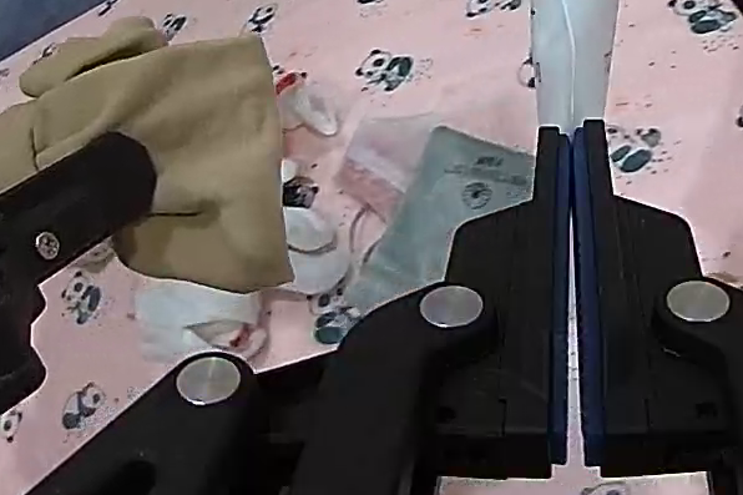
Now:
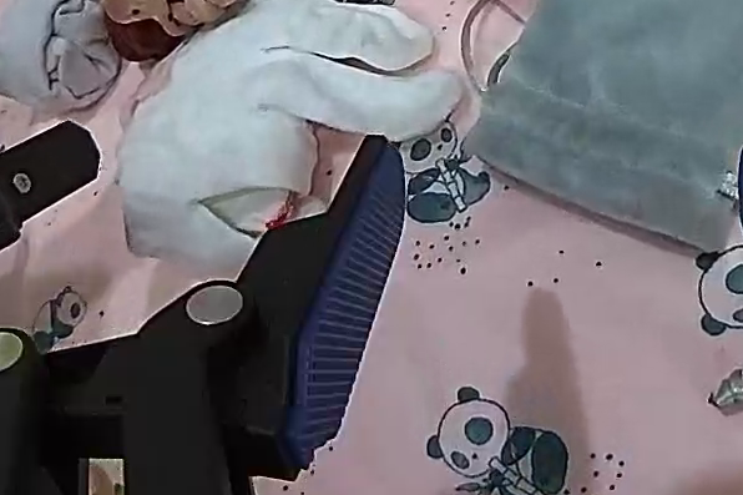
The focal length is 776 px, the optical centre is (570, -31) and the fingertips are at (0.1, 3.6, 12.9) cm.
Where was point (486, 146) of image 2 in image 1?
[359, 300]
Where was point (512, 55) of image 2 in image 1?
[377, 247]
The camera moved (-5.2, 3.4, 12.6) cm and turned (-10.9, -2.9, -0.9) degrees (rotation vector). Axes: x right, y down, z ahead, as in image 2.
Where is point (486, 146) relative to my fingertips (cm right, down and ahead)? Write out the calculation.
Match in image 1: (359, 300)
Lens distortion: too large to triangulate
Estimated depth ≈ 18.7 cm
Right of the camera ≈ -2.1 cm
Down from the camera ≈ 4.4 cm
Offset = (right, down, depth) - fingertips = (-2.1, 4.4, 18.7) - (0.1, 3.6, 12.9) = (-2.2, 0.8, 5.8) cm
Between the fingers? no
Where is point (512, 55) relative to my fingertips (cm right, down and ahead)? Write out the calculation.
Match in image 1: (377, 247)
Lens distortion: too large to triangulate
Estimated depth ≈ 20.3 cm
Right of the camera = (x - centre x) × depth / focal length = (512 - 570) × 20.3 / 776 = -1.5 cm
Down from the camera = (y - centre y) × depth / focal length = (55 - (-31)) × 20.3 / 776 = 2.2 cm
Offset = (right, down, depth) - fingertips = (-1.5, 2.2, 20.3) - (0.1, 3.6, 12.9) = (-1.6, -1.4, 7.4) cm
Between the fingers? no
